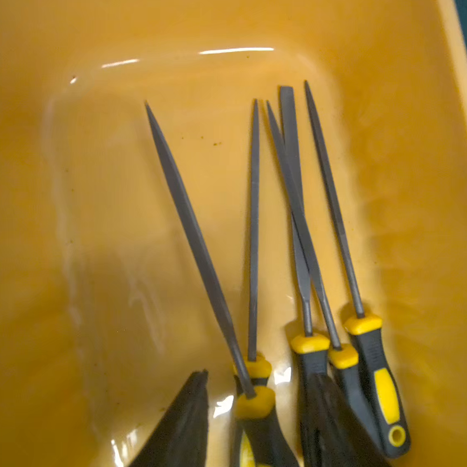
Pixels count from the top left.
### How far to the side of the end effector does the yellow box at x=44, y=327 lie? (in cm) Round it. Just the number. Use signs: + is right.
-8

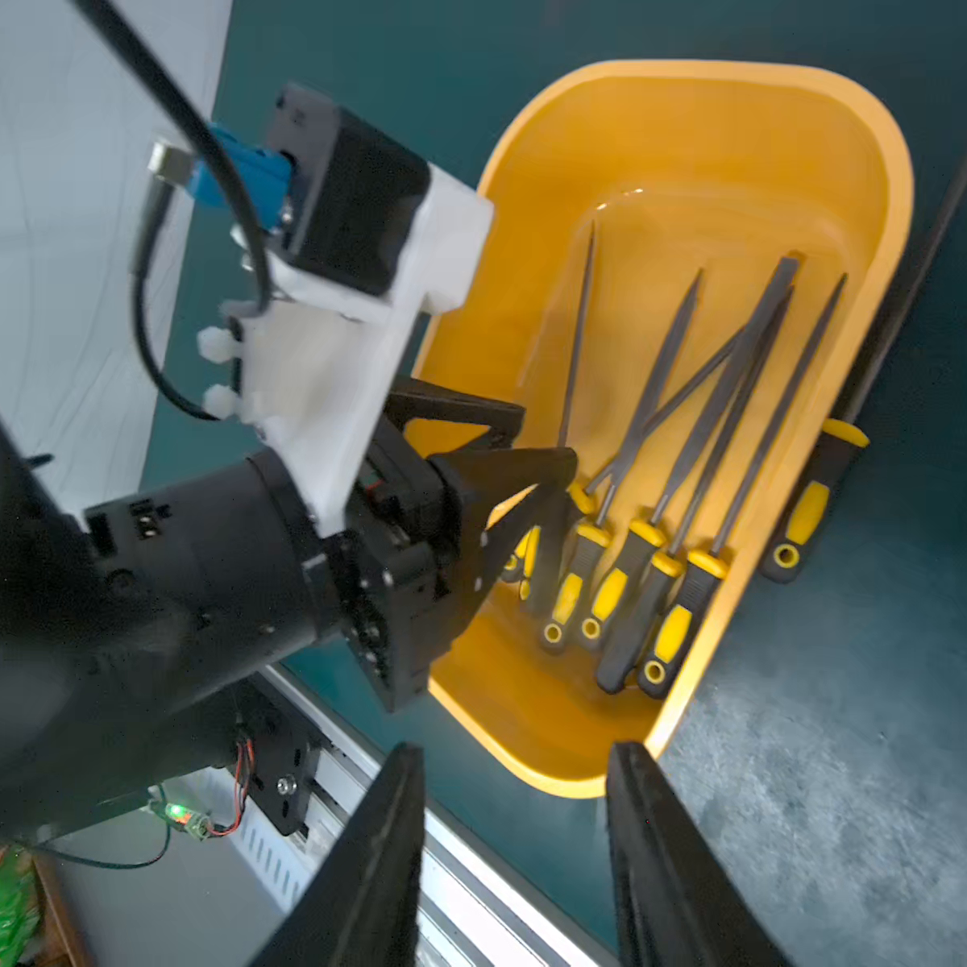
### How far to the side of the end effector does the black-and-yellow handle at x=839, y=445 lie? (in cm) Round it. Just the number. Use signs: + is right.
13

